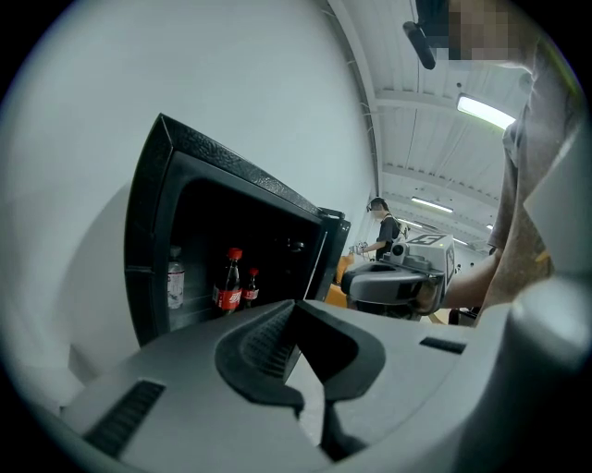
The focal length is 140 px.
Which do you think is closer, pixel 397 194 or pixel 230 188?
pixel 230 188

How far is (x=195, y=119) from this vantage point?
31.4 centimetres

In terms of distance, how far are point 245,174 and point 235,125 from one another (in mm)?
501

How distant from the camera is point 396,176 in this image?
2891 mm

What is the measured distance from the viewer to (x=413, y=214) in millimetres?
4280

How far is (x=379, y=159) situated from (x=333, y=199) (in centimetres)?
198.3

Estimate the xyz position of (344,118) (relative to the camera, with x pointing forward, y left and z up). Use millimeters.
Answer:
(1083, -475, 1135)

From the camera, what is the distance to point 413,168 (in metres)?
2.334

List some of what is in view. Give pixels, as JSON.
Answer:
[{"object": "person", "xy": [386, 232]}, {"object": "clear bottle", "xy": [174, 278]}]

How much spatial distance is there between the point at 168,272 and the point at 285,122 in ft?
2.630

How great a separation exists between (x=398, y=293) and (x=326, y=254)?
0.240 m

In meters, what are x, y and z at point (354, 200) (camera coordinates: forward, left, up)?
(2.052, -0.922, 0.551)

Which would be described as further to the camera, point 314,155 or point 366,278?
point 314,155

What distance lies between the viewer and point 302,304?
102mm

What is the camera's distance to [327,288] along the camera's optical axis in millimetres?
375

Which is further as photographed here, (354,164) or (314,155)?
(354,164)

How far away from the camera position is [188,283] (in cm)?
38.3

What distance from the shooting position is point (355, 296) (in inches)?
4.92
